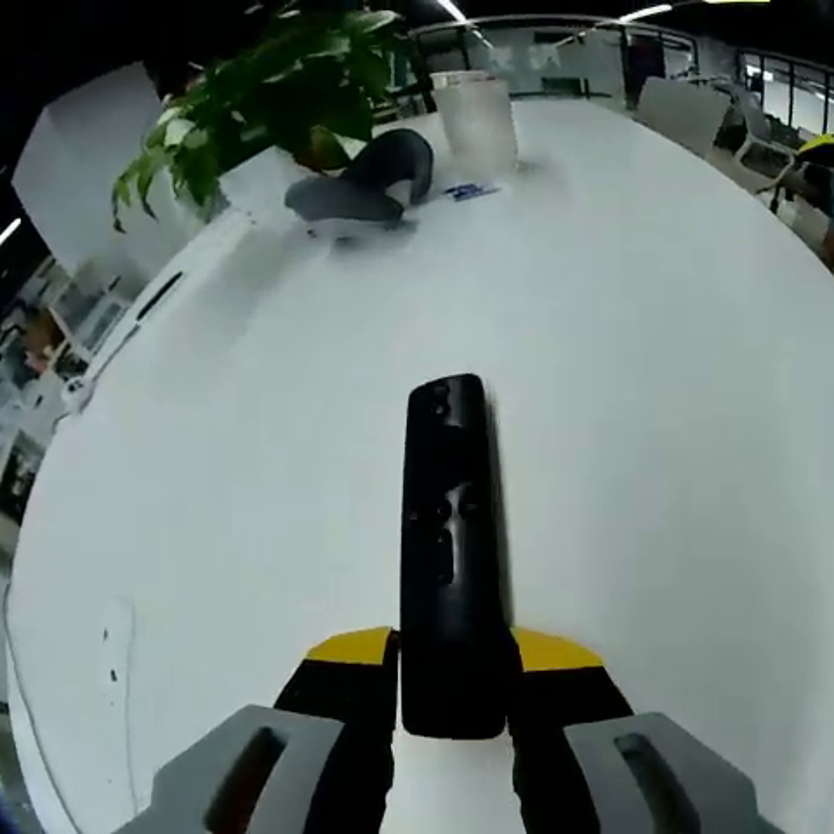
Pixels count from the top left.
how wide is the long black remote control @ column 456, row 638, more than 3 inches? No
